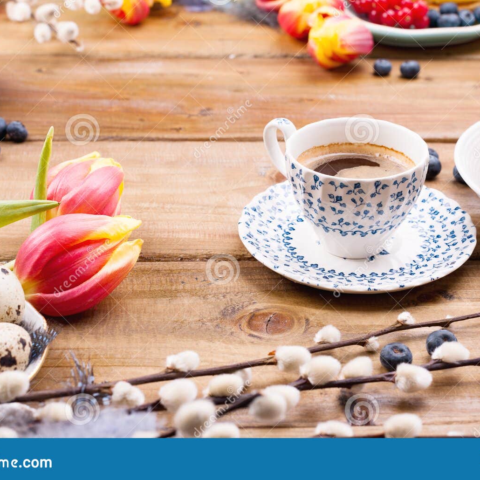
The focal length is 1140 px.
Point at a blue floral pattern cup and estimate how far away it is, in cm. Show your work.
Position in the image: (350, 199)
Opposite edges: (270, 123), (402, 221)
Span in pixels = sqrt((402 - 270)^2 + (221 - 123)^2) = 164 px
Real span: about 8.9 cm
Depth = focal length * real span / span in pixels = 1140 * 8.9 / 164 = 61.9 cm
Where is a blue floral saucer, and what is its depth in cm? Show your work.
Position in the image: (377, 273)
Opposite edges: (243, 240), (473, 249)
Span in pixels = sqrt((473 - 243)^2 + (249 - 240)^2) = 230 px
Real span: about 12.8 cm
Depth = focal length * real span / span in pixels = 1140 * 12.8 / 230 = 63.4 cm
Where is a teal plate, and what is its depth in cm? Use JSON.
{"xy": [434, 34], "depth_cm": 91.1}
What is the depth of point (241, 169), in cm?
73.8
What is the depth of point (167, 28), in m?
0.984
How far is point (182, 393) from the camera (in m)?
0.508
